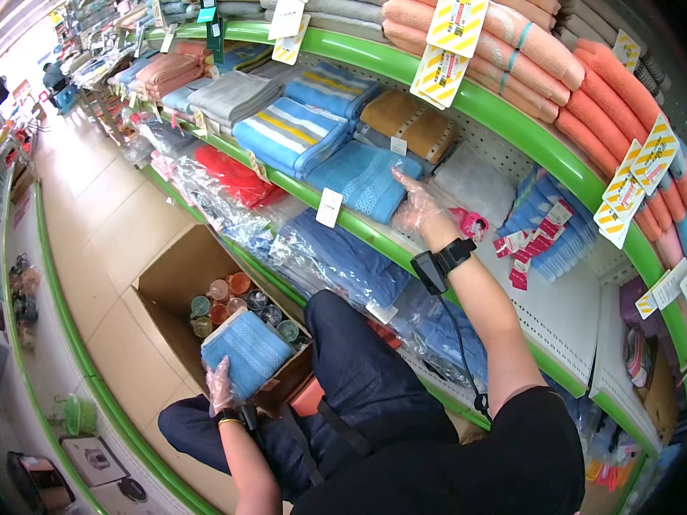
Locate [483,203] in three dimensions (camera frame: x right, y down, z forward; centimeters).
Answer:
(29.9, -11.3, 49.8)

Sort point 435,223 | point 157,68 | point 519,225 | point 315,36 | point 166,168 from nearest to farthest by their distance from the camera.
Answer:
point 315,36 < point 435,223 < point 519,225 < point 157,68 < point 166,168

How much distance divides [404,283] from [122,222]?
1648mm

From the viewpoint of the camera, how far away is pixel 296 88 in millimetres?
520

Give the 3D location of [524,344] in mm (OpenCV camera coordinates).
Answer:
(259, 124, 299)

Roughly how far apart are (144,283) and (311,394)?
61.5 cm

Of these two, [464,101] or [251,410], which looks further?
[251,410]

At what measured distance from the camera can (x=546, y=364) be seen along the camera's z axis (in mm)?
410

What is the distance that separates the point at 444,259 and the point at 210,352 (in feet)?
1.862

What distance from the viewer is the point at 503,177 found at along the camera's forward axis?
20.07 inches

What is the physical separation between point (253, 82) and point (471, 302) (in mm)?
657

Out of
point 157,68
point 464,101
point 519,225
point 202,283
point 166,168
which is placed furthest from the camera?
point 166,168

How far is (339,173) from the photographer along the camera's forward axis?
48.9 cm

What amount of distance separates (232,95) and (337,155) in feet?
0.950

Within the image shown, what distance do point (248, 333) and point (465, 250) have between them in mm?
526

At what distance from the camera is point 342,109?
510mm

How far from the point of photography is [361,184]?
0.475 meters

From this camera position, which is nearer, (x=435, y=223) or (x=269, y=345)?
(x=435, y=223)

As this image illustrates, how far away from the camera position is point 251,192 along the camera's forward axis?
75.8 cm

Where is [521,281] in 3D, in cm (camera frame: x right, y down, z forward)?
(37.6, 5.1, 46.8)

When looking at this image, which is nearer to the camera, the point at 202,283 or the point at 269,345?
the point at 269,345

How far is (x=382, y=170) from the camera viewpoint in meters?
0.498

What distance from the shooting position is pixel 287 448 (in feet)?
1.395
